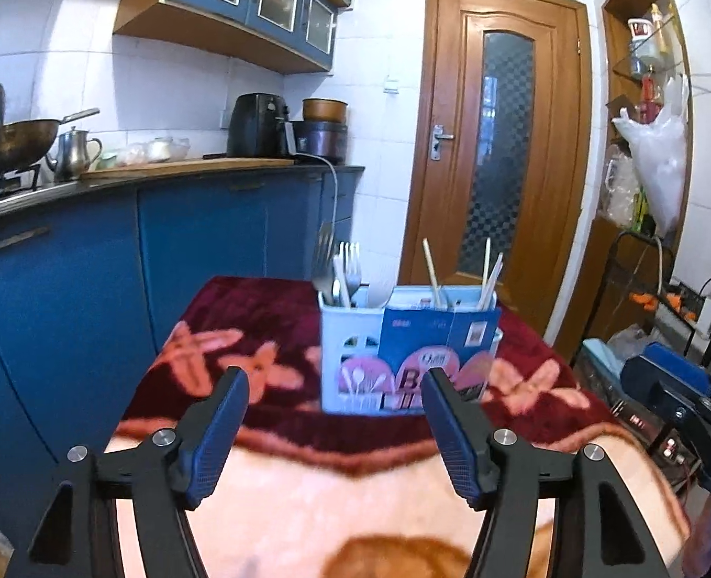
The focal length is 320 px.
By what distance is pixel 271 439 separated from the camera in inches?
10.45

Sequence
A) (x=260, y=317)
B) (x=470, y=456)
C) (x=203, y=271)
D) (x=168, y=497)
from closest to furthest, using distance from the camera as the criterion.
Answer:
1. (x=168, y=497)
2. (x=470, y=456)
3. (x=260, y=317)
4. (x=203, y=271)

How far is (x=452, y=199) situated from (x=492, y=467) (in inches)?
62.42

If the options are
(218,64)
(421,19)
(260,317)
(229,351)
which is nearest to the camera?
(229,351)

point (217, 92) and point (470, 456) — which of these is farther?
point (217, 92)

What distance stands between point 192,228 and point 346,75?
129.3 centimetres

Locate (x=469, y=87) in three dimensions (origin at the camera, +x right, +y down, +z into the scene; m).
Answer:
(0.569, -0.971, 1.275)

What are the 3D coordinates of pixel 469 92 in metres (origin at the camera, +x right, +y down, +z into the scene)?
(0.566, -0.946, 1.287)

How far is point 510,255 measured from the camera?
4.878ft

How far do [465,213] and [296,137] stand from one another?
90.1cm

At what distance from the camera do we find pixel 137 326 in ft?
2.025

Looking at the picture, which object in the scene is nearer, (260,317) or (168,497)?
(168,497)

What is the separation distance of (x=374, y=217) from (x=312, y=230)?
47.6 centimetres

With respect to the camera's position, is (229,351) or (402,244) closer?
(229,351)

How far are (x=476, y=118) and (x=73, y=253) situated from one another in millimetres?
1615

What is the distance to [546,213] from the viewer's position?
134.5cm

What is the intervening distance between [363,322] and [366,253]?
1508 millimetres

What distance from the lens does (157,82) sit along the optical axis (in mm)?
875

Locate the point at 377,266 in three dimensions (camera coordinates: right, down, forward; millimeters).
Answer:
(120, -121, 1784)

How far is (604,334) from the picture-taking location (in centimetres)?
70.8

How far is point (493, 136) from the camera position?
1.330m

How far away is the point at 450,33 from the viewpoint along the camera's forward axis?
1.191 m

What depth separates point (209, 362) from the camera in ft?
1.158
